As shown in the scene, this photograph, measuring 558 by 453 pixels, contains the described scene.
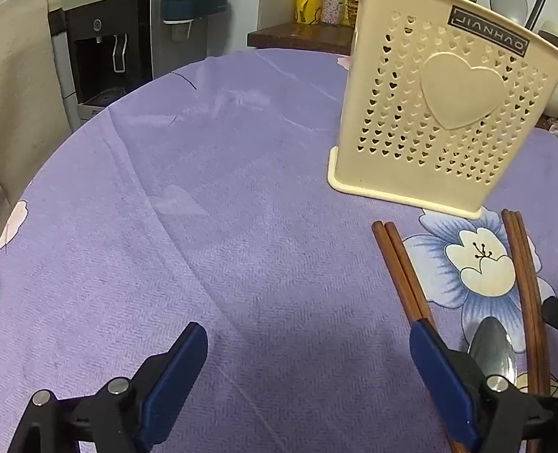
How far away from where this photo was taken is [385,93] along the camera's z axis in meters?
0.16

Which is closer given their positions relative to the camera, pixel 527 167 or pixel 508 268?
pixel 508 268

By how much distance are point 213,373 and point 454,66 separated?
20.5 centimetres

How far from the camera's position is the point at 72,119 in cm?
74.1

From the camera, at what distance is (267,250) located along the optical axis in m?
0.18

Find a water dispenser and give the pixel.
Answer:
(124, 17)

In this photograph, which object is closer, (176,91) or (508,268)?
(508,268)

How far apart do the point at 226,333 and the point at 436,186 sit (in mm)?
174

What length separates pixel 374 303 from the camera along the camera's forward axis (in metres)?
0.16

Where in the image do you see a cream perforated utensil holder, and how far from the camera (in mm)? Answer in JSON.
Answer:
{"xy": [445, 106], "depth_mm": 153}

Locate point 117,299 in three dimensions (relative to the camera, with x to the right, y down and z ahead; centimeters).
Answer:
(-9.1, 3.9, 14.9)

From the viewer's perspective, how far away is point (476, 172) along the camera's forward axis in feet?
0.60

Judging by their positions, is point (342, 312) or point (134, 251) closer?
point (342, 312)

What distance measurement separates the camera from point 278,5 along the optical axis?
2.402ft

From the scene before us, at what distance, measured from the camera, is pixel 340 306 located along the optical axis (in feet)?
0.51

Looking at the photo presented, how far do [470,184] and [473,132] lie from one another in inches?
1.82

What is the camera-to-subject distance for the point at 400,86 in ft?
0.50

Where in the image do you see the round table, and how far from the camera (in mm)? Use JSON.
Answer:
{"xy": [213, 185], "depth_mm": 216}

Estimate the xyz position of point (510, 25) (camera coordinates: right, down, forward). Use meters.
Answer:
(0.122, -0.115, 0.102)

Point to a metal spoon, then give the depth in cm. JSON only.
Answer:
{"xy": [495, 353], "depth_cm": 11.7}

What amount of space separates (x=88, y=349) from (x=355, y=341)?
14.0 centimetres
